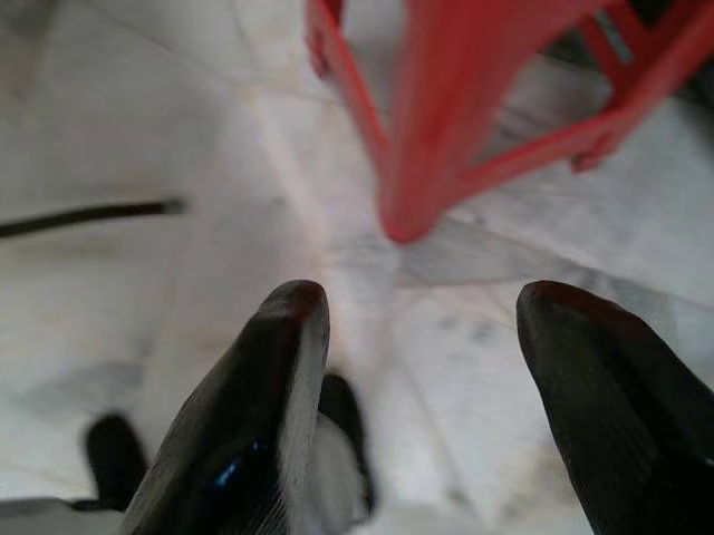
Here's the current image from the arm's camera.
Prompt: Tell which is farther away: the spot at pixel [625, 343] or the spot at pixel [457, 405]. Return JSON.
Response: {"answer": "spot at pixel [457, 405]"}

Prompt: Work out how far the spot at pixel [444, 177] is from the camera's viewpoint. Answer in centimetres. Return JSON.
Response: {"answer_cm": 45.2}

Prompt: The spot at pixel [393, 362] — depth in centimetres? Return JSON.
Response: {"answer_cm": 64.3}

